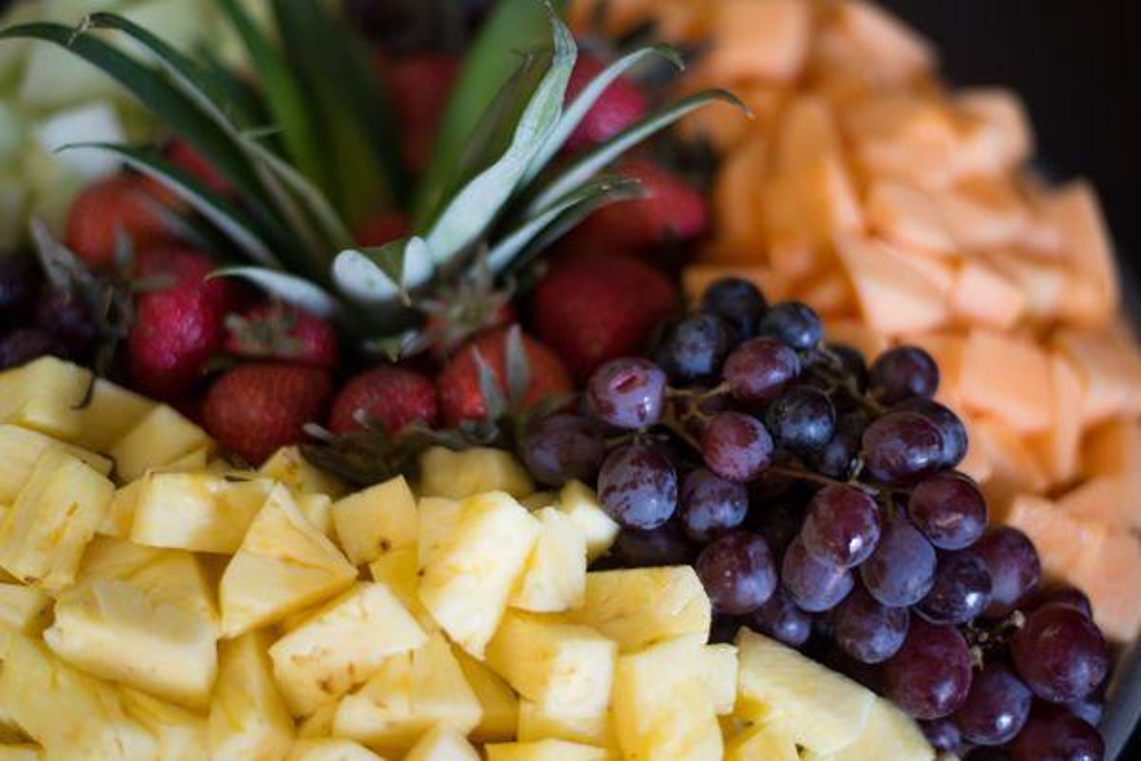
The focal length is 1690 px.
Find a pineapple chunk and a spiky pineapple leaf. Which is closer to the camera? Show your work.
Pineapple chunk: at (143, 630), depth ~ 35.4 cm
Spiky pineapple leaf: at (628, 143), depth ~ 42.3 cm
Compare the depths: 35.4 < 42.3
Answer: pineapple chunk
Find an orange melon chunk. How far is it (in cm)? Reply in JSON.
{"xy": [1006, 381], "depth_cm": 44.8}
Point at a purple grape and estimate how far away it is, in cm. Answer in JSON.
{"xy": [928, 672], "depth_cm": 37.9}
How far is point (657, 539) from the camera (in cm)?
39.1
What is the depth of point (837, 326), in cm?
44.9
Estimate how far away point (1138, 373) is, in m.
0.477
